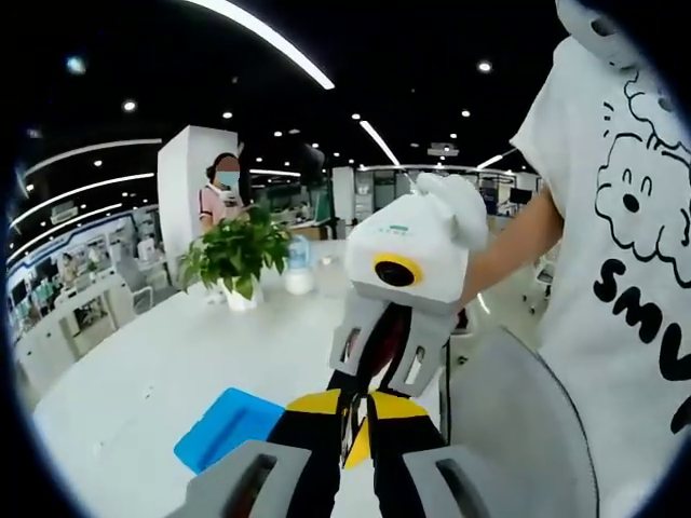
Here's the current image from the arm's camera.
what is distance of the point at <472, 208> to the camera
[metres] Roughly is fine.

~0.12 m

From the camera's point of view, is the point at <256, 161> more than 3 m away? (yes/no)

yes

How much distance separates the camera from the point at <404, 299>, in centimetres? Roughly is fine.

~14 cm

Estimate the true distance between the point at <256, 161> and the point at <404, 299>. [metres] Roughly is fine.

~5.55 m

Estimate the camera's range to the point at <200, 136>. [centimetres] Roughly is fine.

~203 cm

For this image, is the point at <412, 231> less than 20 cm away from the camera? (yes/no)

yes

